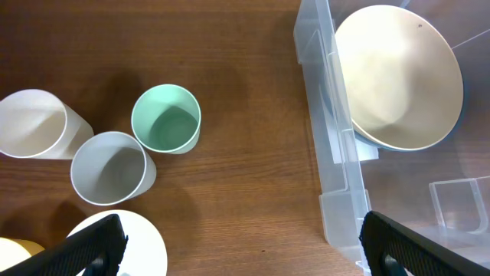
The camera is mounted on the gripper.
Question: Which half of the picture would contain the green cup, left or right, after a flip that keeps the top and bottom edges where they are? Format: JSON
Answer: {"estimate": "right"}

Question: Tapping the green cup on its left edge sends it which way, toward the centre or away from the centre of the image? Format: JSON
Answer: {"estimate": "toward the centre"}

